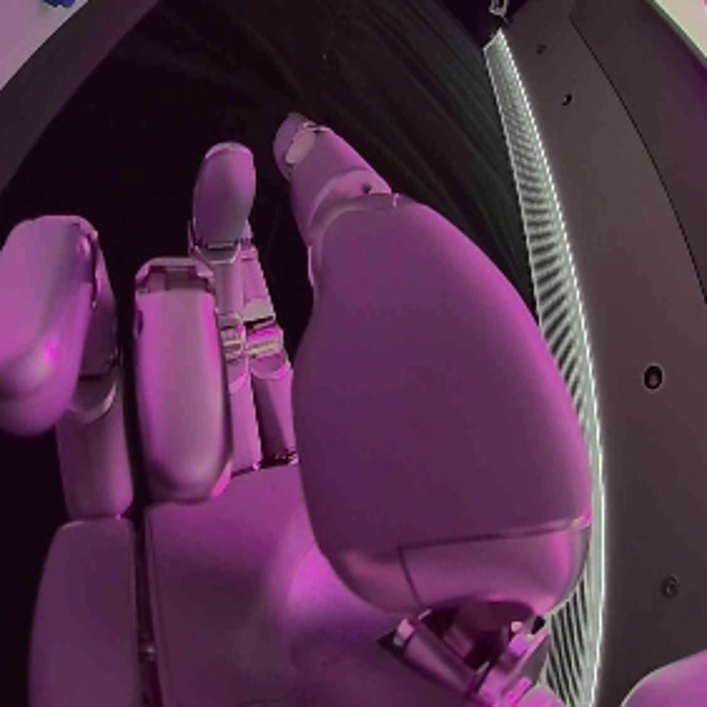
<question>So how far away from us is the spot at (580,304) in this picture?
(A) 1.3 m (B) 2.8 m</question>
<answer>(A)</answer>
<question>Report the depth value at the spot at (587,139).
(A) 3.0 m (B) 6.0 m (C) 1.5 m</question>
<answer>(C)</answer>
<question>If you measured from the camera, how much farther would the spot at (572,282) be than the spot at (21,116)?
(A) 2.3 m (B) 0.4 m (C) 0.7 m (D) 1.2 m</question>
<answer>(D)</answer>
<question>In this picture, how far from the camera is the spot at (532,156)?
(A) 0.9 m (B) 1.7 m (C) 0.5 m (D) 0.3 m</question>
<answer>(B)</answer>
<question>What is the distance between the spot at (580,304) and the spot at (532,156), measured point to point?
(A) 0.8 m (B) 1.6 m</question>
<answer>(A)</answer>
